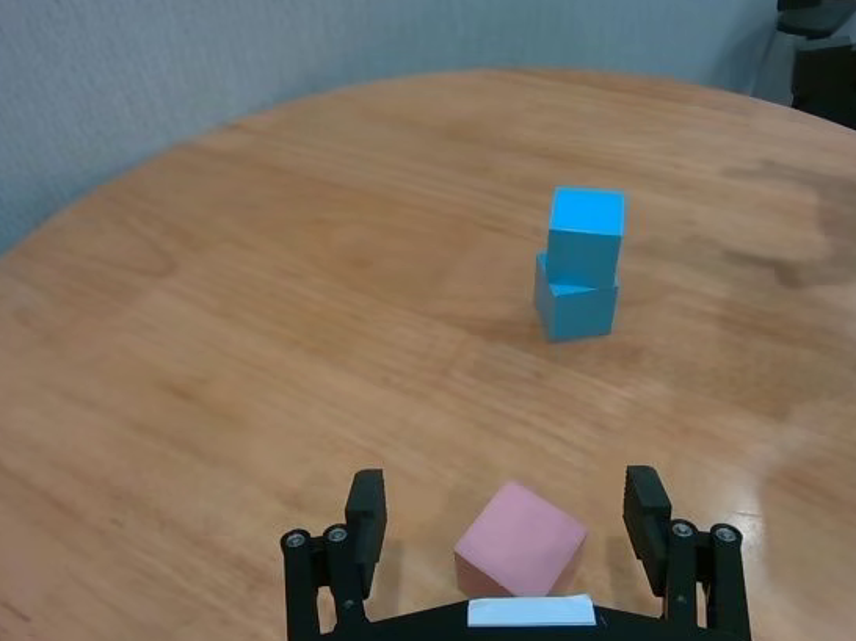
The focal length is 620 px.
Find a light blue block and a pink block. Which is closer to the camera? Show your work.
Light blue block: at (587, 217), depth ≈ 25.3 cm
Pink block: at (521, 549), depth ≈ 18.4 cm
Comparison: 18.4 < 25.3
Answer: pink block
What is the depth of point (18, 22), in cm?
33.7
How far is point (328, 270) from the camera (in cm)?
32.9
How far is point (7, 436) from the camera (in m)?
0.257
